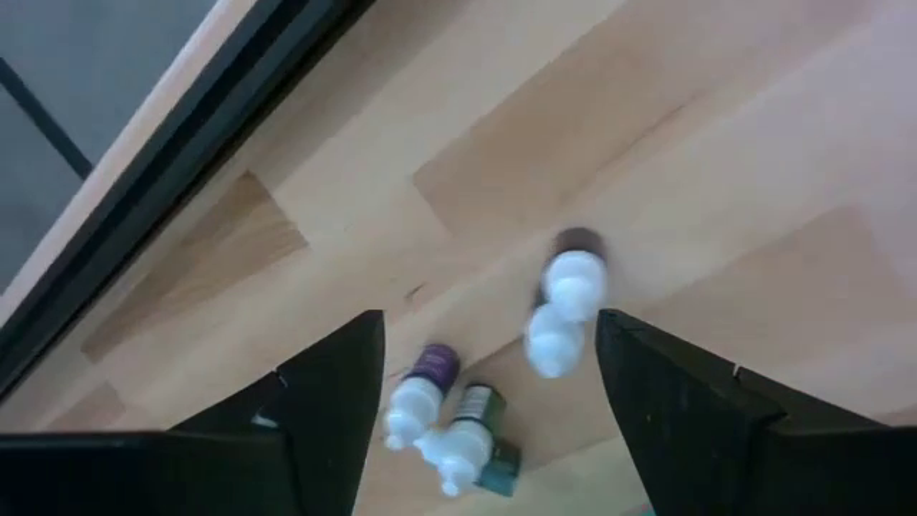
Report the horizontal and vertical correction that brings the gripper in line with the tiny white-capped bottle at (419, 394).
Left 24 mm, then down 49 mm

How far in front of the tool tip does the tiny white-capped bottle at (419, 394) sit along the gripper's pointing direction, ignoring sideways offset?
Approx. 42 mm

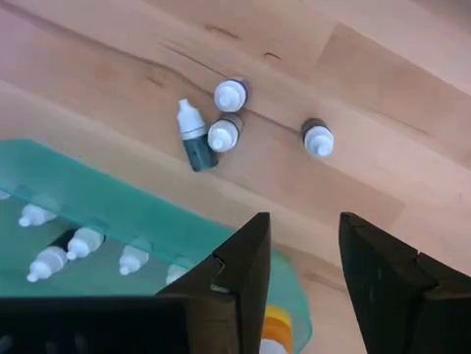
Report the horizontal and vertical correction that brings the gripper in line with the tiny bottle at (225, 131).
Left 43 mm, then up 14 mm

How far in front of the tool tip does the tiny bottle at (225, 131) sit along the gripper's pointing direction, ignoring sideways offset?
Approx. 90 mm

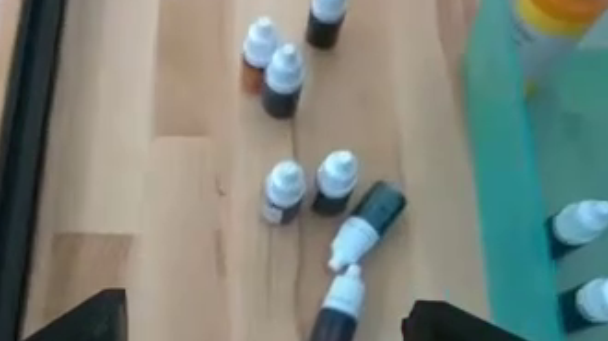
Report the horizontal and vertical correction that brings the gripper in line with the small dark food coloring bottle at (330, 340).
Right 38 mm, then down 85 mm

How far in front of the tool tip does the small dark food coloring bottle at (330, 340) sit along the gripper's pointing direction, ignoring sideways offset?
Approx. 129 mm

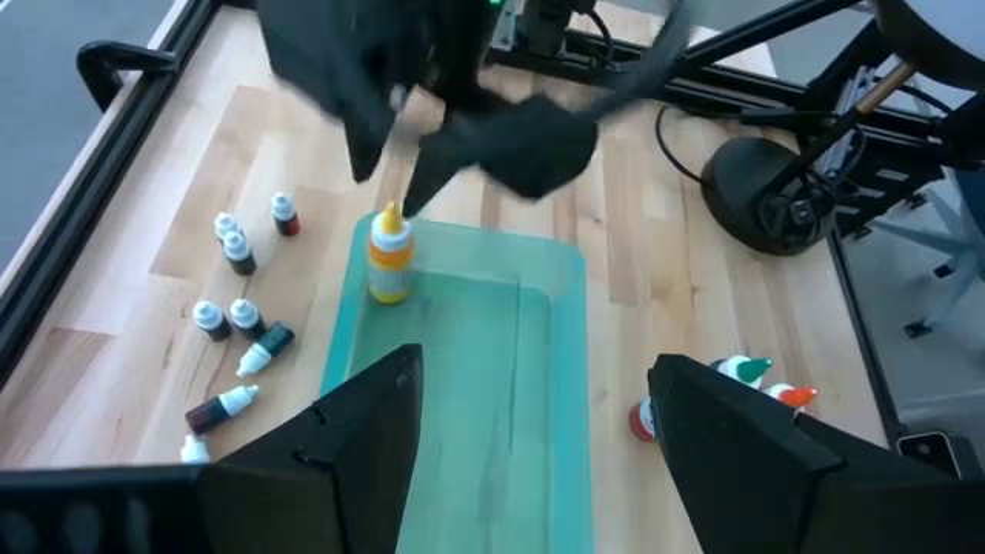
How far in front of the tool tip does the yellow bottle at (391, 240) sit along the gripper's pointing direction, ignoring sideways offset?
Approx. 242 mm

